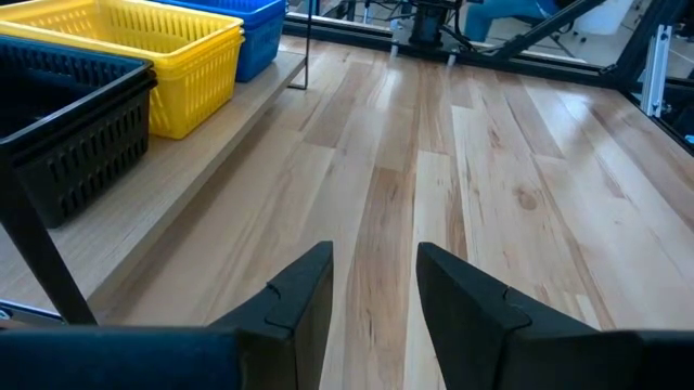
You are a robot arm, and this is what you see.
the blue basket near (266, 22) approach depth from the gripper tips - 30cm.
the black basket near (49, 124) depth along approach from the gripper tips - 7cm.
in-plane offset from the gripper axis to the yellow basket near (198, 91) - 12cm left / 4cm up.
jaw tips to the yellow basket near (198, 91) forward along the gripper's pointing direction - 18cm.
hand lateral shift for the blue basket near (266, 22) - 10cm left.
